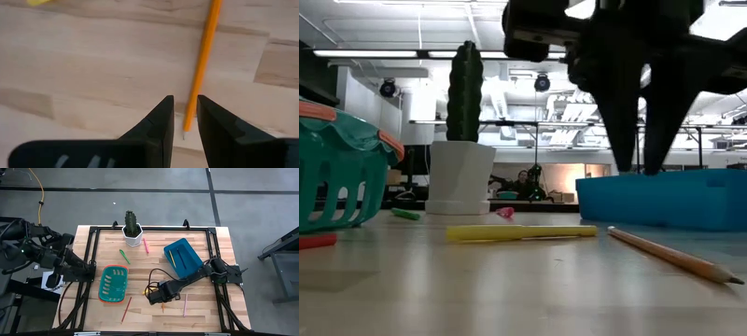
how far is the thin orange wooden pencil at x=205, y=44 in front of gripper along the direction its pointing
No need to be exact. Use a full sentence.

Looking down the gripper's axis, the fingertips are behind the thin orange wooden pencil at x=205, y=44 by 2 inches.

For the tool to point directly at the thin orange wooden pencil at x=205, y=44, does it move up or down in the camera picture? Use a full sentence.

In my own camera frame, to point at the thin orange wooden pencil at x=205, y=44 I have to go up.

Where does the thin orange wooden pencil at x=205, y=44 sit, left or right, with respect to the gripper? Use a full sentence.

Measured against the claw, the thin orange wooden pencil at x=205, y=44 lies right.

